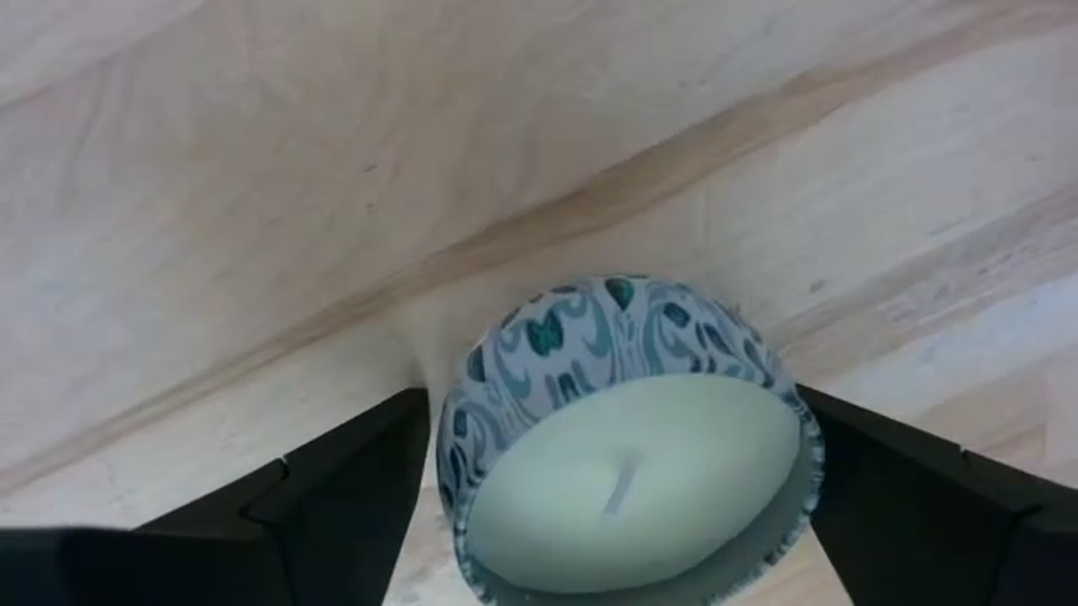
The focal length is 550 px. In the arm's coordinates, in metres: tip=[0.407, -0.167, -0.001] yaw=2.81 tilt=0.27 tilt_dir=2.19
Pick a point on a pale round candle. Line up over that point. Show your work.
Pale round candle: pixel (645, 472)
Going straight down, the gripper lands at: (594, 403)
Offset right in the image: about 0.004 m
Offset up in the image: about -0.003 m
Image right, in the arm's axes = (cos(yaw), sin(yaw)) = (cos(2.81), sin(2.81)) = (-0.946, 0.326)
Image up, in the arm's axes = (-sin(yaw), cos(yaw)) = (-0.326, -0.946)
Move = offset right * image right + offset up * image up = 0.004 * (-0.946, 0.326) + (-0.003) * (-0.326, -0.946) = (-0.003, 0.004) m
New position = tip + move = (0.407, -0.167) + (-0.003, 0.004) = (0.404, -0.163) m
Length of the move = sqrt((-0.003)^2 + 0.004^2) = 0.005 m
Lined up already (within 0.02 m)? 0.005 < 0.02, so yes
